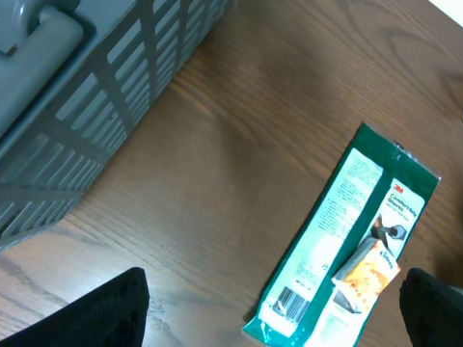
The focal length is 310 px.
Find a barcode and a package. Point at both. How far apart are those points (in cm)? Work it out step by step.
Barcode: at (289, 307), depth ~ 36.0 cm
Package: at (368, 207), depth ~ 40.4 cm
Offset across the image ~ 15.2 cm
Depth offset = 40.4 - 36.0 = 4.4 cm
Distance = sqrt(offset across the image**2 + depth offset**2) = sqrt(15.2**2 + 4.4**2) = 15.8 cm
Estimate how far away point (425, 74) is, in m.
0.473
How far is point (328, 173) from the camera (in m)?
0.409
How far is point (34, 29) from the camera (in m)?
0.107
